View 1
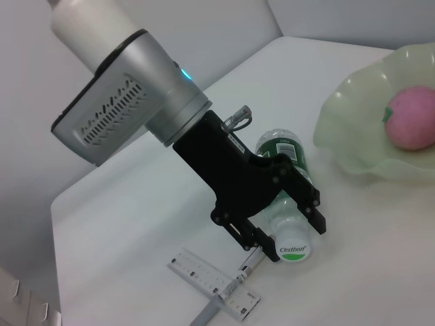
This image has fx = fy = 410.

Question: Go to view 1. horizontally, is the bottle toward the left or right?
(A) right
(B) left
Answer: (A)

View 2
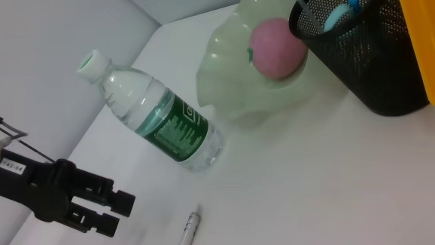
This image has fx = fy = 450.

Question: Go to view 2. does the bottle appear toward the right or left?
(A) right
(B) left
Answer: (B)

